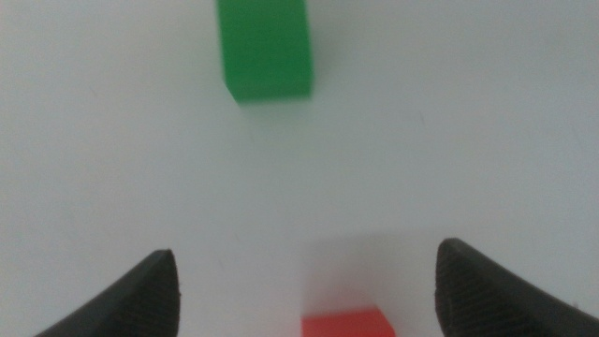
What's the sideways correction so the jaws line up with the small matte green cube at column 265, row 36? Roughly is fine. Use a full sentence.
The off-center distance of the small matte green cube at column 265, row 36 from the gripper centerline is 1 inch to the left.

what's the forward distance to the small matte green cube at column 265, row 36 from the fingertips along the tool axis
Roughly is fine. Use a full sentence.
The approach depth from the fingertips to the small matte green cube at column 265, row 36 is about 5 inches.

